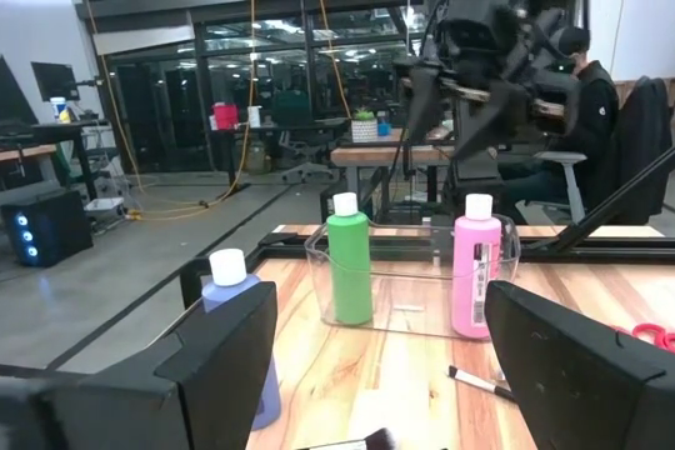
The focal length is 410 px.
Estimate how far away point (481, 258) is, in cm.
44.5
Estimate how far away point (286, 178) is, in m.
4.86
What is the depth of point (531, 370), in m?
0.09
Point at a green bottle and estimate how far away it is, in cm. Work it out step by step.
Location: (349, 265)
Opposite edges: (347, 193), (351, 324)
Apparent size = √((351 - 347)² + (324 - 193)²) = 131 px
True size ≈ 16.7 cm
Depth = focal length · true size / apparent size = 410 · 16.7 / 131 = 52.3 cm
